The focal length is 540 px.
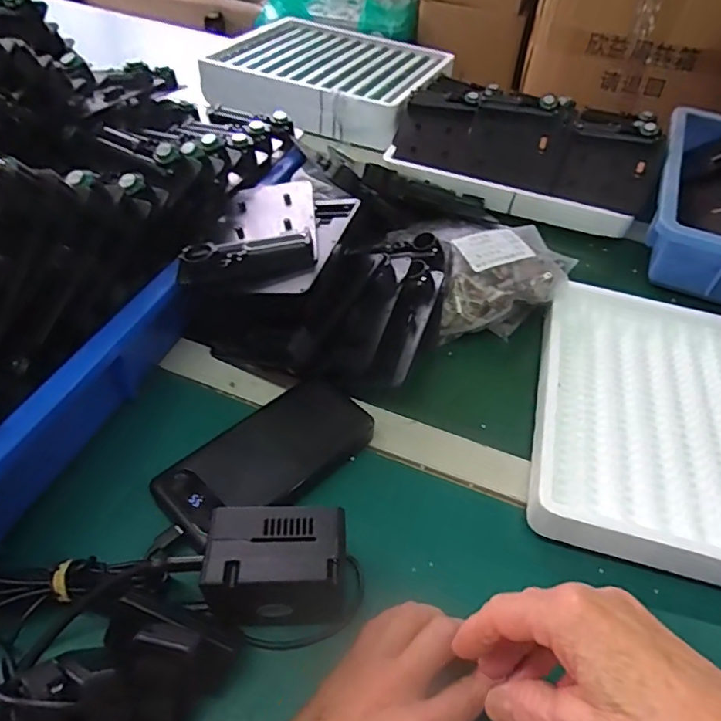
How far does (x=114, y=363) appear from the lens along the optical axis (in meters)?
0.389

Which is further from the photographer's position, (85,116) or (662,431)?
(85,116)

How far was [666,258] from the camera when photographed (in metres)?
0.581

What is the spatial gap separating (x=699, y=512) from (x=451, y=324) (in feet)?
0.837

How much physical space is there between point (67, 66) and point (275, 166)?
19.8 cm

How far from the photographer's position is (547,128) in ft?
2.282

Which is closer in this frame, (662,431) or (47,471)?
(47,471)

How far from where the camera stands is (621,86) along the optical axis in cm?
169.7

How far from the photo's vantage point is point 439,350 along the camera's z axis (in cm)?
51.3

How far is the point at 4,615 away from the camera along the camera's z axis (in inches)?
11.98

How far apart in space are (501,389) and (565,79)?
1661 millimetres

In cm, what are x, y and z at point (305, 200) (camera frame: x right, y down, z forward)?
(-4.9, -14.4, 49.5)

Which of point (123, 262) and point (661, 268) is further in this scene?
point (661, 268)

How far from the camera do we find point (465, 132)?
0.728 metres

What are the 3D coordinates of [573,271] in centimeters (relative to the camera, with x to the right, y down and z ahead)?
(25.3, -10.5, 63.0)

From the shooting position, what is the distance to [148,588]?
318mm

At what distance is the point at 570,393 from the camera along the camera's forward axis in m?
0.457

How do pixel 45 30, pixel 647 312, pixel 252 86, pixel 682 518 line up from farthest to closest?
1. pixel 252 86
2. pixel 45 30
3. pixel 647 312
4. pixel 682 518

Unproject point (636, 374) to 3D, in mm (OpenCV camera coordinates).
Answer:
(254, 13, 479)

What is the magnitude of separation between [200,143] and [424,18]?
1837 millimetres

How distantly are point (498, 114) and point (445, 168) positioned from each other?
10.6cm

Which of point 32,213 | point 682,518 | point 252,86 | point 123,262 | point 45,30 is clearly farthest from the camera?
point 252,86

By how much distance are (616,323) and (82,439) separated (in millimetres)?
485
